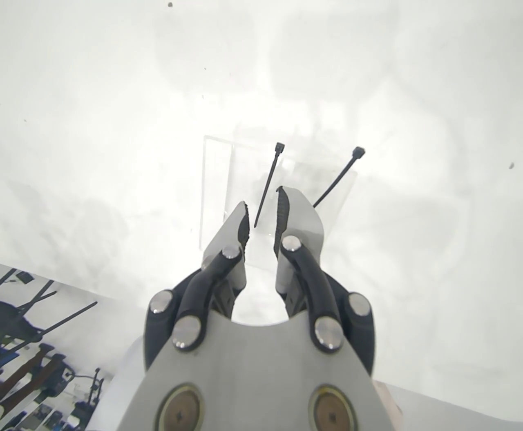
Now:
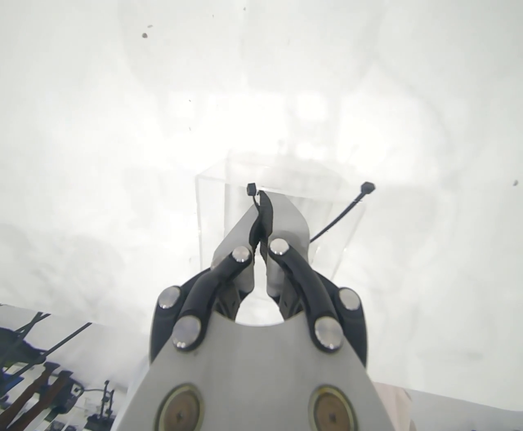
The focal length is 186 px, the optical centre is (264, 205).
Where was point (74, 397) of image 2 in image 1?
[64, 382]
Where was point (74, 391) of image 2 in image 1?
[65, 375]
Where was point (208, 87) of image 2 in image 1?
[224, 56]
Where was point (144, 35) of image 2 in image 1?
[170, 4]
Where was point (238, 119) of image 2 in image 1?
[249, 88]
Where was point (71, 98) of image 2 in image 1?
[98, 62]
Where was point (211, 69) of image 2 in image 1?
[228, 37]
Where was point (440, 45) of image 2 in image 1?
[442, 23]
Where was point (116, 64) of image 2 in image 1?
[142, 29]
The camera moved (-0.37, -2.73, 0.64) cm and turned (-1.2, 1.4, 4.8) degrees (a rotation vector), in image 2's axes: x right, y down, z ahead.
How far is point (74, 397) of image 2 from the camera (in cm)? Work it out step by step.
In image 1: (64, 382)
Lens distortion: too large to triangulate
Depth by eye ~ 328.2 cm
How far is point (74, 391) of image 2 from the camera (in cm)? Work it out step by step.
In image 1: (65, 375)
Lens distortion: too large to triangulate
Depth by eye ~ 326.4 cm
